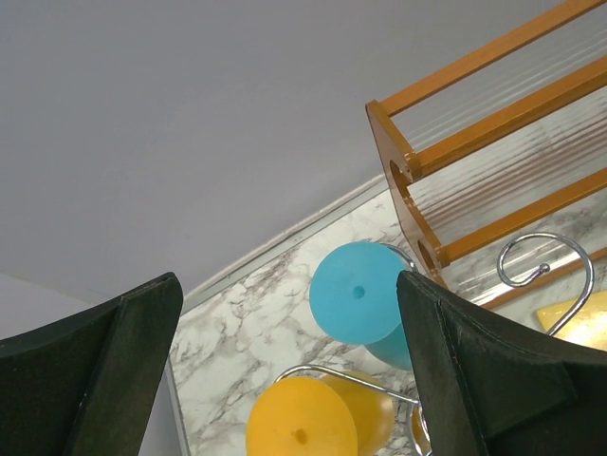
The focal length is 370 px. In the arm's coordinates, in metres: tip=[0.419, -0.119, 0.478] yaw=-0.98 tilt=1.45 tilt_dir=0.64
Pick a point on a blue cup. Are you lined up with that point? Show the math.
Blue cup: pixel (353, 287)
Where the gripper would land if lowered vertically: (411, 411)
Gap right in the image ≈ 0.001 m
Gap up in the image ≈ 0.048 m
Image right, in the arm's axes = (cos(yaw), sin(yaw)) = (cos(-0.98), sin(-0.98)) = (0.557, -0.830)
Image up, in the arm's axes = (-sin(yaw), cos(yaw)) = (0.830, 0.557)
Move = gap right · image right + gap up · image up = 0.001 · (0.557, -0.830) + 0.048 · (0.830, 0.557) = (0.040, 0.026) m
Goal = tip + move = (0.419, -0.119) + (0.040, 0.026) = (0.459, -0.093) m
Distance to move = √(0.040² + 0.026²) = 0.048 m
Lined up (within 0.02 m)? 0.048 ≥ 0.02, so no
